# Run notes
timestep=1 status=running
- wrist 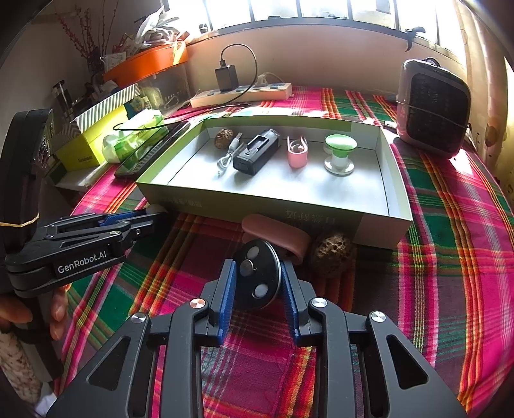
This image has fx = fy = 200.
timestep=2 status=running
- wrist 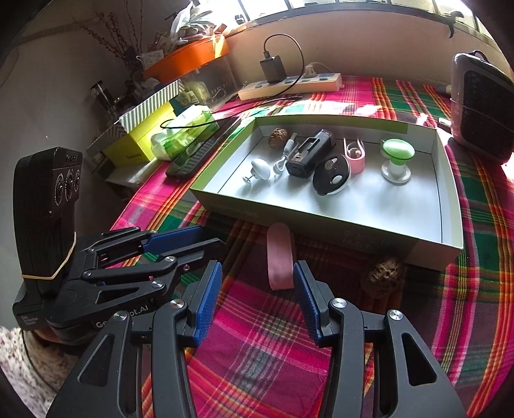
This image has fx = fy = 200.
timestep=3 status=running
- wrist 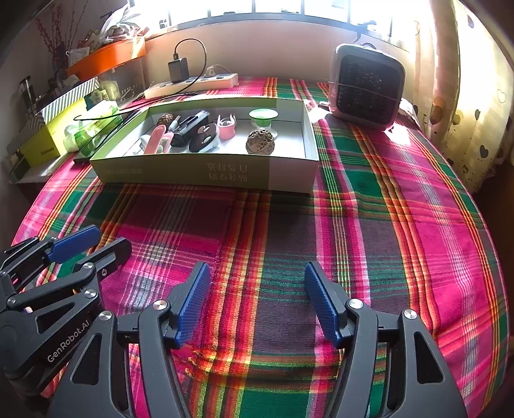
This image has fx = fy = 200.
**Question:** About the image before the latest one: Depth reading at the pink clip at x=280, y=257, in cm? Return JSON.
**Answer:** {"answer_cm": 13.4}

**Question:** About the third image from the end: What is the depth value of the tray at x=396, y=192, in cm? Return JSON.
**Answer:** {"answer_cm": 13.1}

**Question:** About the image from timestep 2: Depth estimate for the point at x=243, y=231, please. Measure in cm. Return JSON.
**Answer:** {"answer_cm": 18.7}

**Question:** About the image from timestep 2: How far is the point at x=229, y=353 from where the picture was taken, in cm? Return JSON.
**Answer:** {"answer_cm": 12.1}

